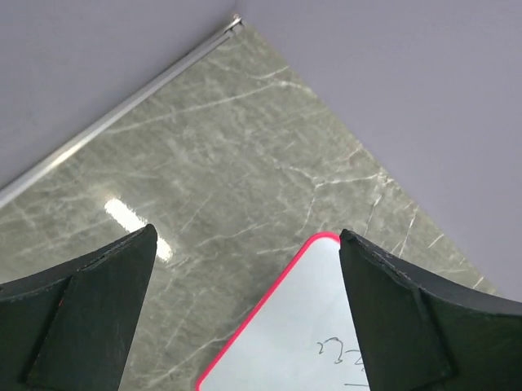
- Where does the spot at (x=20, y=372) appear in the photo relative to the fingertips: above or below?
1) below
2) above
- 1
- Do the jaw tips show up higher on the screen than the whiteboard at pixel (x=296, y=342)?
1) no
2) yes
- 2
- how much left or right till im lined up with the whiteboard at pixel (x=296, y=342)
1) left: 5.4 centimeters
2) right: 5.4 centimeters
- 2
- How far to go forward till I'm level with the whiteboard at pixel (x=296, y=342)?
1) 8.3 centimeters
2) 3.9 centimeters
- 2
